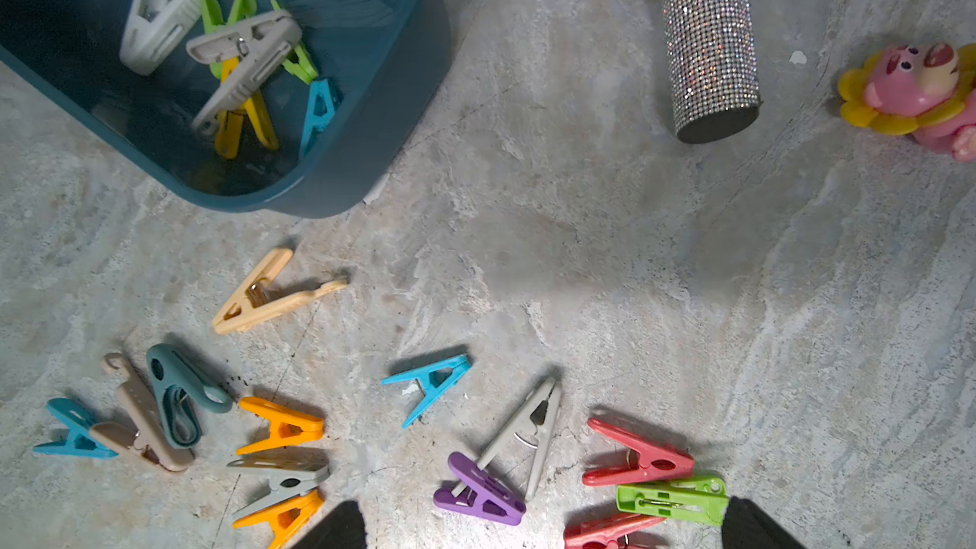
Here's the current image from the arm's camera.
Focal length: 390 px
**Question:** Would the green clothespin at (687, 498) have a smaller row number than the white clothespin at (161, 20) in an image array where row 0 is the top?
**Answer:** no

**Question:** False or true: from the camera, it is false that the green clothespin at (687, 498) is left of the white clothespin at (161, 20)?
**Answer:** true

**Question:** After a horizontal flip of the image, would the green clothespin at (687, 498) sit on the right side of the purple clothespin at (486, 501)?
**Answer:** no

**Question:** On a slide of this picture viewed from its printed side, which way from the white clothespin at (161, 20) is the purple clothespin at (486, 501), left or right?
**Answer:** right

